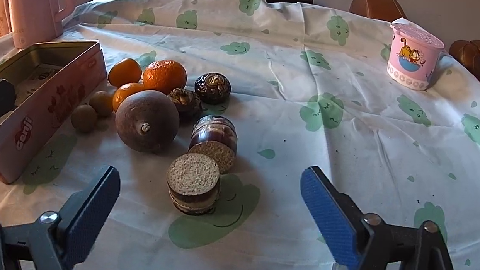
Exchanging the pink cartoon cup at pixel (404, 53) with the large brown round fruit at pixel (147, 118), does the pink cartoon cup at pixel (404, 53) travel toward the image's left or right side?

left

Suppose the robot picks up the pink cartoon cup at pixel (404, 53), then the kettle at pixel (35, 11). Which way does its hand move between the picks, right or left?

left

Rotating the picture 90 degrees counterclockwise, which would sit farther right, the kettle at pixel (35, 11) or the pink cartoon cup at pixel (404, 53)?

the pink cartoon cup

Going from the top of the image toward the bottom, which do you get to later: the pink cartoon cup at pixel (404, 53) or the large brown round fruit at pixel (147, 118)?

the large brown round fruit

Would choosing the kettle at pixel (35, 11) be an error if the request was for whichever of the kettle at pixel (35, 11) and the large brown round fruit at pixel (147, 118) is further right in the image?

yes

